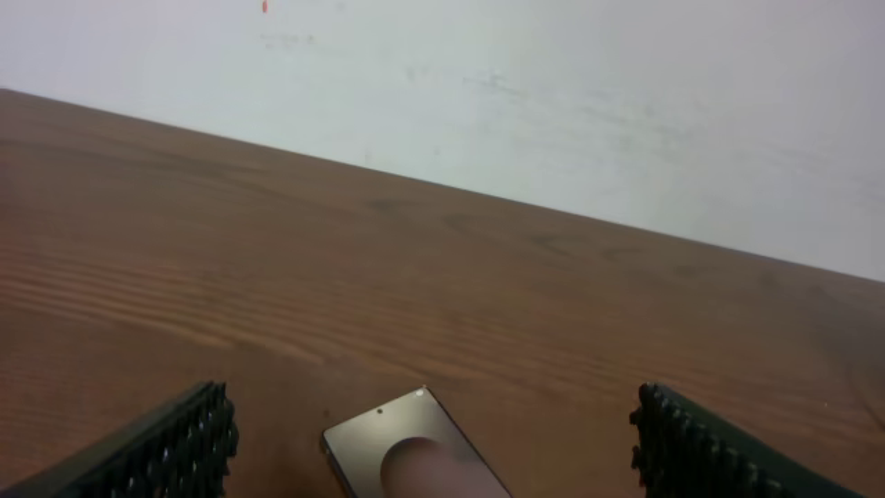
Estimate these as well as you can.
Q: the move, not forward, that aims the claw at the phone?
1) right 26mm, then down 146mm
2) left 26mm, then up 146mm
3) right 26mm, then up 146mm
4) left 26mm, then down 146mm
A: 4)
